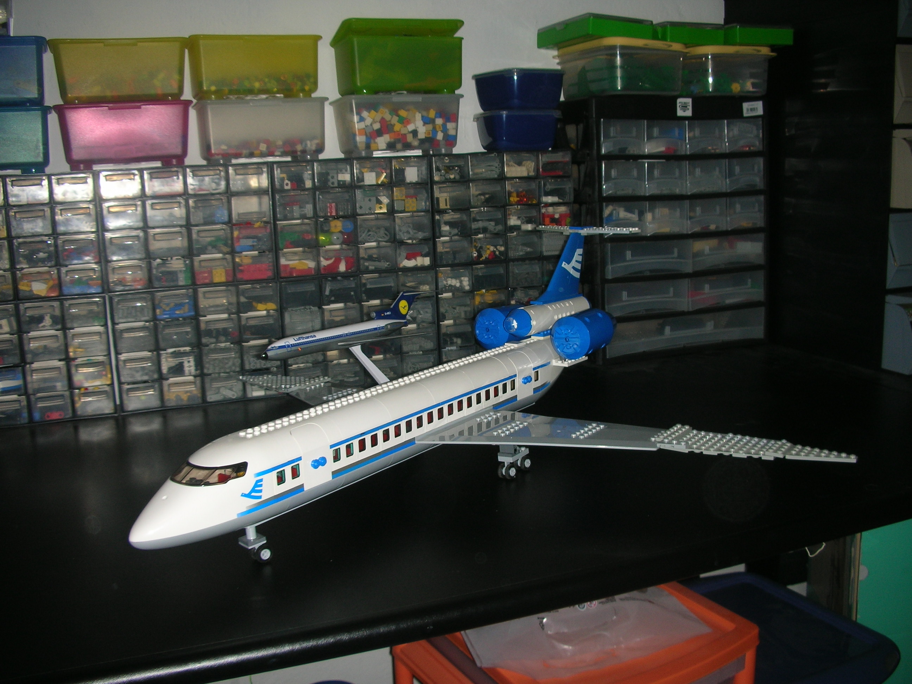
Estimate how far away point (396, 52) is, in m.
1.29
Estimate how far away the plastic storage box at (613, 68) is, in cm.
143.4
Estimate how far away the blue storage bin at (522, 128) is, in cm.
142.0
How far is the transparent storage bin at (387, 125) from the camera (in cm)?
135.3
